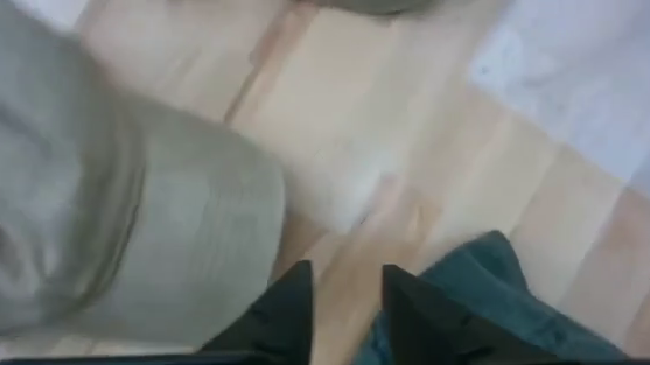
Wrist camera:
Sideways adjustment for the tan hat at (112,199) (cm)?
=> 10.4 cm to the left
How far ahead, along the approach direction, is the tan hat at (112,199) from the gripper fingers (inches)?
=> 2.6 in
